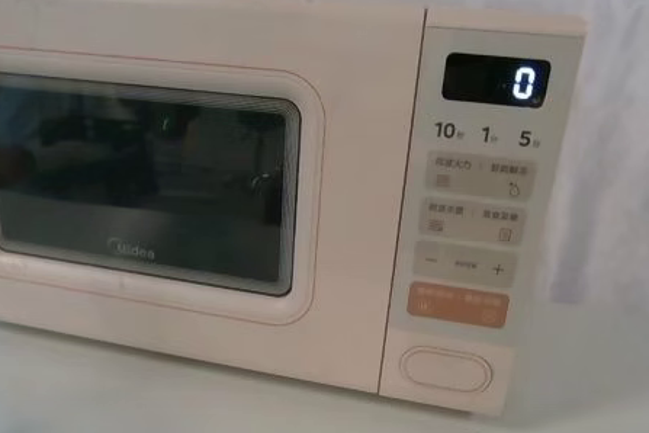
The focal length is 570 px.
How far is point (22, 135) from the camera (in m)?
0.378
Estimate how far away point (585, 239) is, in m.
0.614
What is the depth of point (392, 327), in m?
0.363
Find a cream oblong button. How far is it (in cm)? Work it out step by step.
Pixel: (447, 369)
Edge pixels: (401, 361), (491, 377)
Span in pixels = √((491 − 401)² + (377 − 361)²) = 91 px
Physical span ≈ 5.7 cm
Distance from the camera = focal length × physical span / span in pixels = 570 × 5.7 / 91 = 35.7 cm
